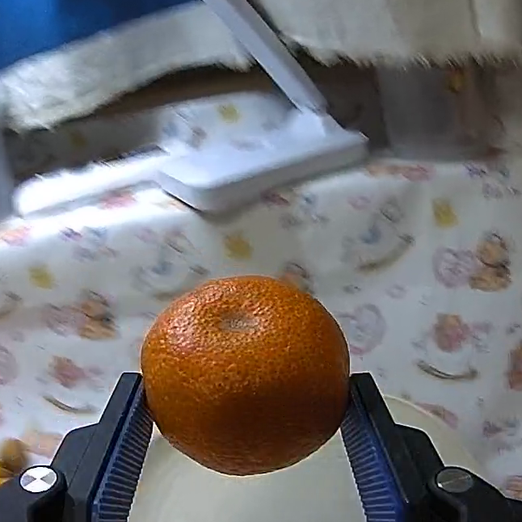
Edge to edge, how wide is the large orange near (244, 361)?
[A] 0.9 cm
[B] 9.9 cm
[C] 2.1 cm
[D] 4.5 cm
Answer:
D
